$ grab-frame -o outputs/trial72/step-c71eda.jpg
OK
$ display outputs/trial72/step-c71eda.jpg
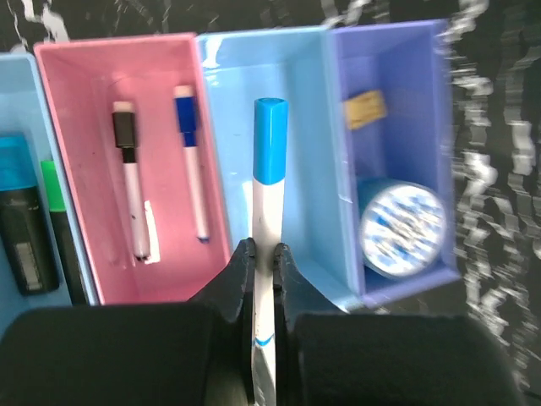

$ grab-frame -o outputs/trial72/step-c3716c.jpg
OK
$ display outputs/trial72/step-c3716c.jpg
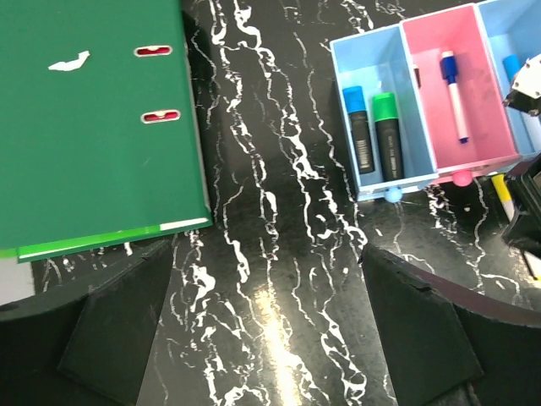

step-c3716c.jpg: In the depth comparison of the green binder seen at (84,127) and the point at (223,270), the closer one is the green binder seen at (84,127).
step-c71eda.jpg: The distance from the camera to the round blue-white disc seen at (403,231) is 8.3 inches.
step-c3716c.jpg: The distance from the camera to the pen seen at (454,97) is 14.9 inches.
